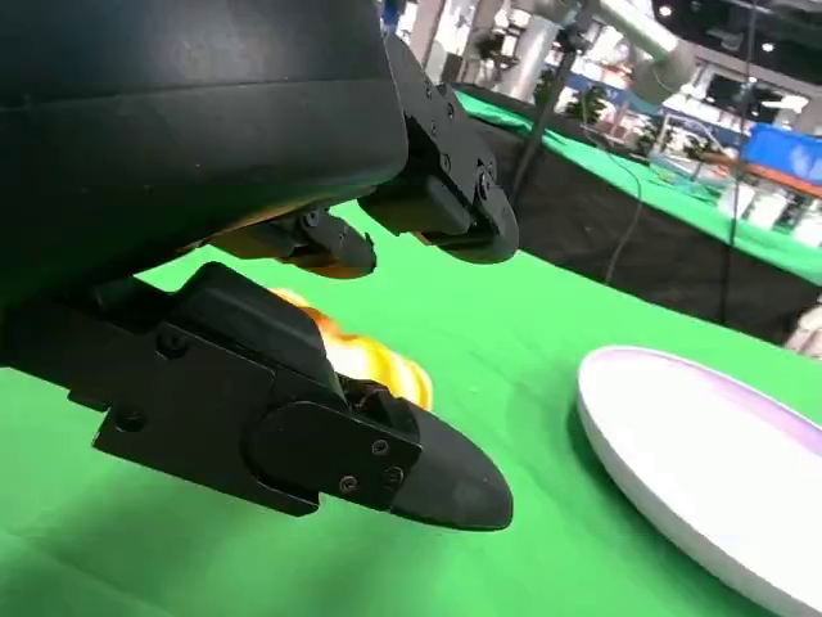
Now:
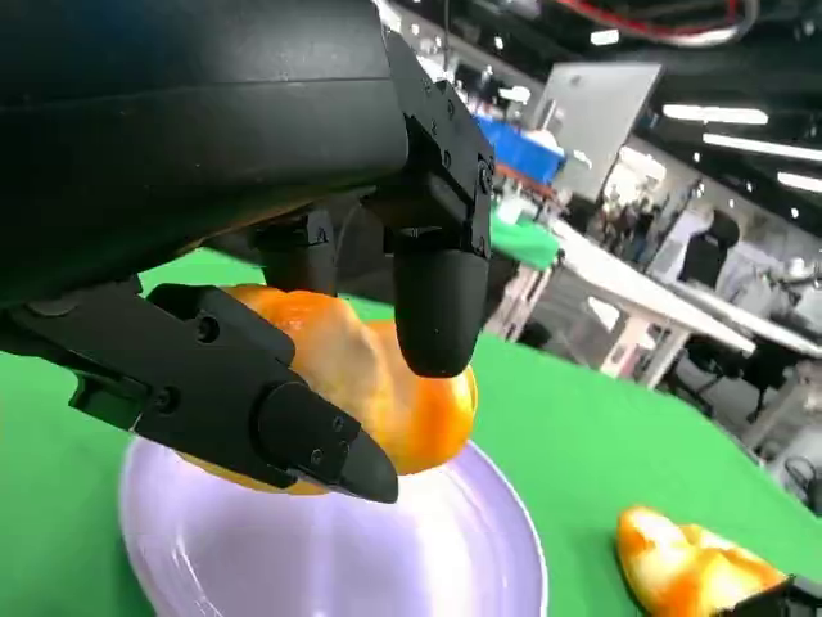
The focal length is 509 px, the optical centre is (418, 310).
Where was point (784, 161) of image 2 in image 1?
out of view
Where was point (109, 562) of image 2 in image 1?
[576, 467]
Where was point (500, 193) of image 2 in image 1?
[796, 213]
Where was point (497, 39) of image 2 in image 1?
[767, 46]
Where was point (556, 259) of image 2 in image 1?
out of view
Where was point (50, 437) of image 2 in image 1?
[502, 379]
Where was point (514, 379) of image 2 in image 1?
out of view
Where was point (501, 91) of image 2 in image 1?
[766, 102]
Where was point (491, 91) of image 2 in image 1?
[750, 103]
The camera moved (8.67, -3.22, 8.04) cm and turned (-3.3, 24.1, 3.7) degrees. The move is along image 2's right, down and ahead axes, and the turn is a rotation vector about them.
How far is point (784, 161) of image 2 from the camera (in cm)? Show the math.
In image 1: out of view, so can't triangulate
Depth by eye ~ 467.5 cm
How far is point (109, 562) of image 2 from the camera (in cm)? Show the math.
In image 1: (576, 467)
Lens distortion: small
With the camera's turn undone = (576, 467) rotated by (3.3, -24.1, -3.7) degrees = (364, 426)
Disparity in x = 364 - 109 = 255 px
Pixels from centre = 364 - 418 = -54 px
Depth = (focal length * move right - pixels from centre * move ahead) / disparity = (509 * 8.67 - (-54) * 8.04) / 255 = (4413.03 - (-434.16)) / 255 = 4847.19 / 255 = 19.0 cm
